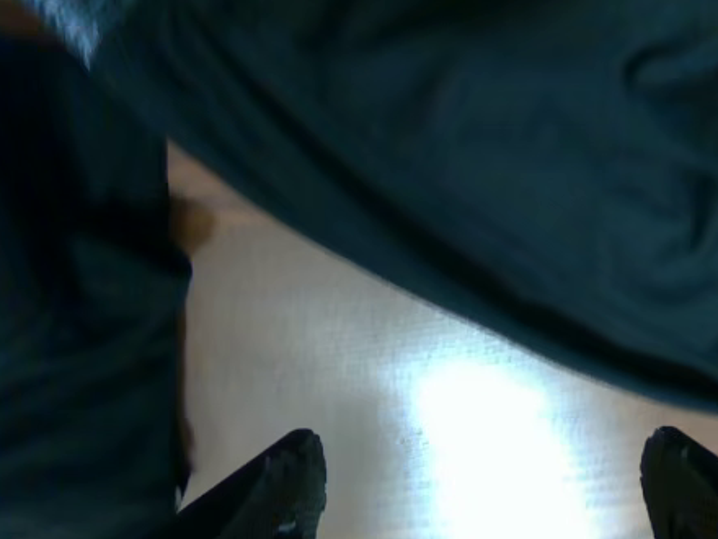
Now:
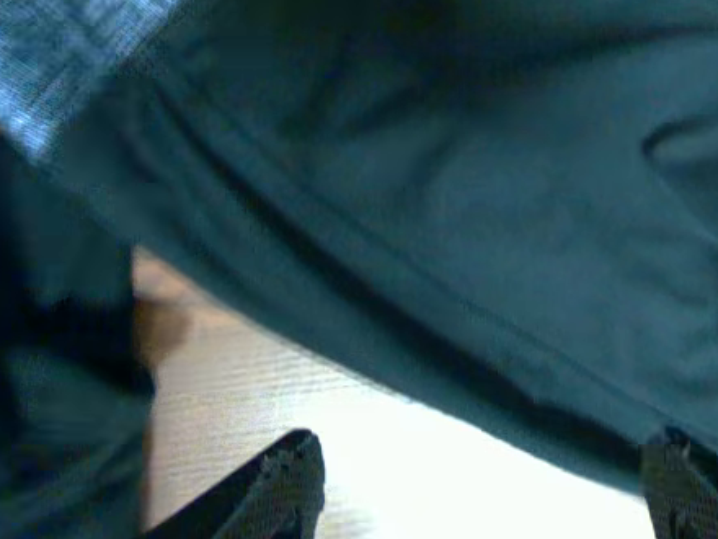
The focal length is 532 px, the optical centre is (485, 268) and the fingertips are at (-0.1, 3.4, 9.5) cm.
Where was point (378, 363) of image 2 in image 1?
[387, 262]
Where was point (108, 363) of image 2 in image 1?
[149, 249]
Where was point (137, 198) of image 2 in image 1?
[172, 103]
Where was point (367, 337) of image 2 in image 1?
[377, 239]
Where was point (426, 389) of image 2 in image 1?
[430, 288]
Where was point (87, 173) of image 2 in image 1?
[128, 79]
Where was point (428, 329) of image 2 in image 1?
[431, 233]
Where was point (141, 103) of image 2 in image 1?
[171, 16]
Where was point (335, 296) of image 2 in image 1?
[349, 202]
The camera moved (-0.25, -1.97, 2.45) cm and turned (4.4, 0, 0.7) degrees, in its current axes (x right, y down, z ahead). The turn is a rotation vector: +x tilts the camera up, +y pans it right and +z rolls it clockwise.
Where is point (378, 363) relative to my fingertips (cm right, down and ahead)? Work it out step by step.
In image 1: (387, 262)
Lens distortion: small
Without the rotation = (387, 262) rotated by (-4.4, 0, -0.7) degrees = (387, 304)
Parallax in y = 304 − 363 = -59 px
Pixels from centre = 304 − 268 = 36 px
Depth = (focal length × move down − pixels from centre × move ahead) / parallax = (532 × (-1.97) − 36 × 2.45) / (-59) = (-1048.04 − 88.2) / (-59) = -1136.24 / (-59) = 19.3 cm
Right of the camera = (x − centre x) × depth / focal length = (378 − 485) × 19.3 / 532 = -3.9 cm
Down from the camera = (y − centre y) × depth / focal length = (363 − 268) × 19.3 / 532 = 3.4 cm
From the fingertips = (right, down, depth) − fingertips = (-3.9, 3.4, 19.3) − (-0.1, 3.4, 9.5) = (-3.8, 0.0, 9.8) cm
Between the fingers? no
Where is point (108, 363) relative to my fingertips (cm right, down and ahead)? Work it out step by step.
In image 1: (149, 249)
Lens distortion: small
Without the rotation = (149, 249) rotated by (-4.4, 0, -0.7) degrees = (149, 294)
Parallax in y = 294 − 363 = -69 px
Pixels from centre = 294 − 268 = 26 px
Depth = (focal length × move down − pixels from centre × move ahead) / parallax = (532 × (-1.97) − 26 × 2.45) / (-69) = (-1048.04 − 63.7) / (-69) = -1111.74 / (-69) = 16.1 cm
Right of the camera ≈ -11.6 cm
Down from the camera ≈ 2.9 cm
From the fingertips = (right, down, depth) − fingertips = (-11.6, 2.9, 16.1) − (-0.1, 3.4, 9.5) = (-11.5, -0.5, 6.6) cm
Between the fingers? no
